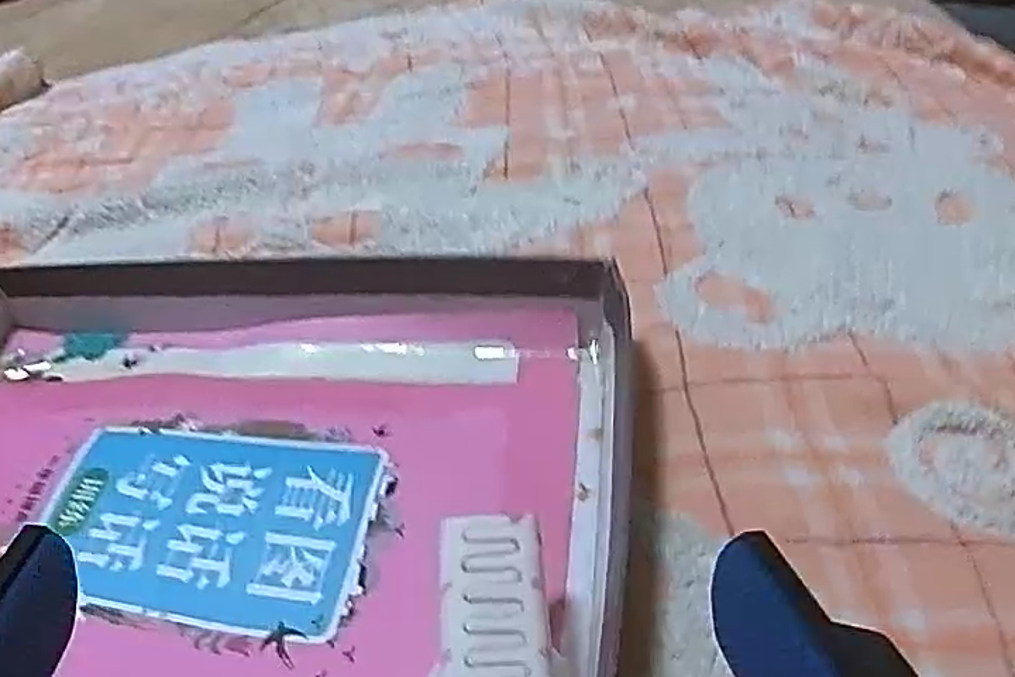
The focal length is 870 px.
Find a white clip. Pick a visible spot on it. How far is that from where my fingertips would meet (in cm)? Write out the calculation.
Where the fingertips would meet: pixel (401, 548), depth ≈ 12.9 cm
White clip: pixel (502, 639), depth ≈ 19.7 cm
Forward = object depth − fingertip depth = 19.7 − 12.9 = 6.8 cm
Right of the fingertips ≈ 2.5 cm
Down from the fingertips ≈ 4.3 cm
Total distance = √(forward² + right² + down²) = √(6.8² + 2.5² + 4.3²) = 8.4 cm
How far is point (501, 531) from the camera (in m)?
0.226
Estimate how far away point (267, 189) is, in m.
0.508
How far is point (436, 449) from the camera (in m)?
0.309
